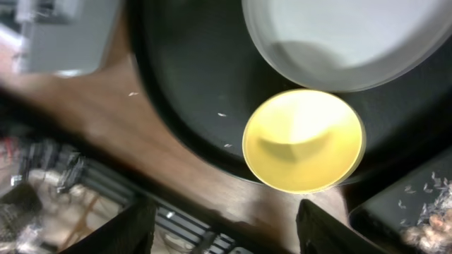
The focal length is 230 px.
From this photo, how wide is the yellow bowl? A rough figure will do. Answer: approx. 0.12 m
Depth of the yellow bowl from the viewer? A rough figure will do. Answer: approx. 0.28 m
